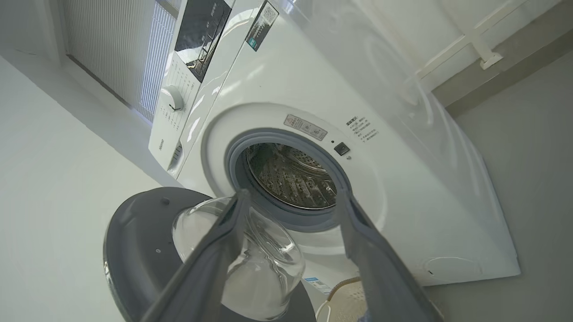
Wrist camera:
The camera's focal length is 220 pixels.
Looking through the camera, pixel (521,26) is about 0.84 m away.
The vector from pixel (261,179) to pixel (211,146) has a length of 0.21 m.
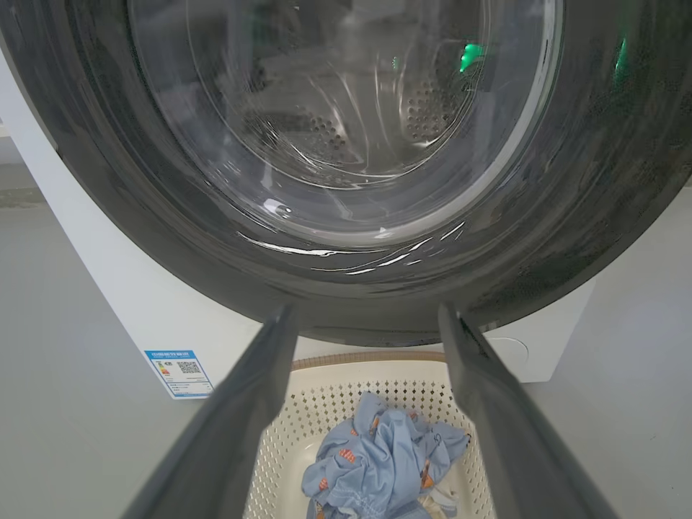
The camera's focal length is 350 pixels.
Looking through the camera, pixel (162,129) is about 0.31 m away.
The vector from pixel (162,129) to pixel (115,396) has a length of 0.47 m.
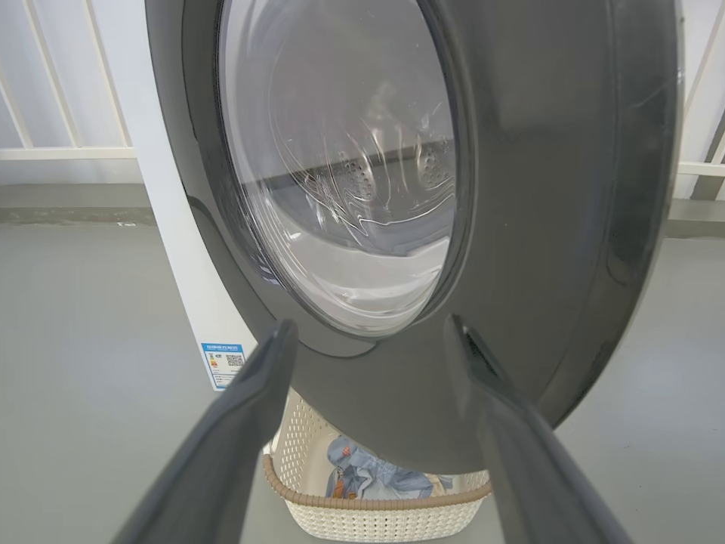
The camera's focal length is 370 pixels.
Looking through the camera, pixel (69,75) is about 1.16 m away.
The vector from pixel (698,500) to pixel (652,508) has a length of 0.07 m.
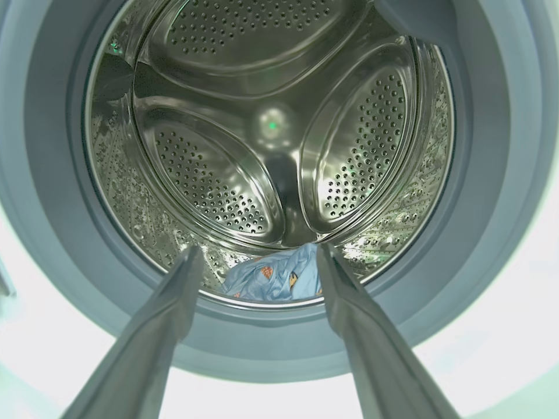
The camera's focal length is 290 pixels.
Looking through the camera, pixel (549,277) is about 0.19 m away.
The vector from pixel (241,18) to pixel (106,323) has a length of 0.40 m.
